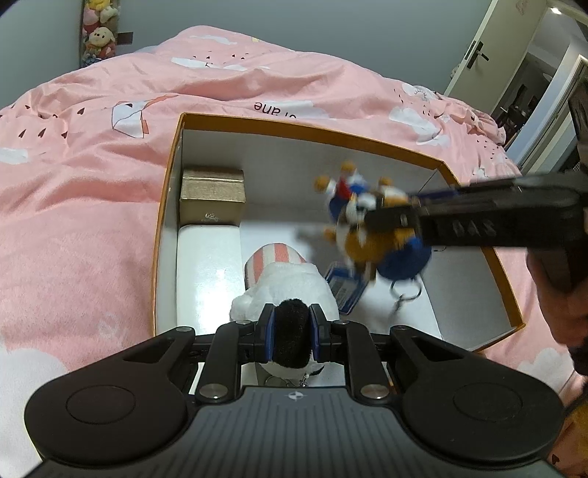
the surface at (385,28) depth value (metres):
1.32
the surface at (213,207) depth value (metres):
0.22
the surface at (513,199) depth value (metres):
0.09
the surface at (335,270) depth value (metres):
0.23
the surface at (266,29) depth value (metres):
1.33
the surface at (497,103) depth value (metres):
1.64
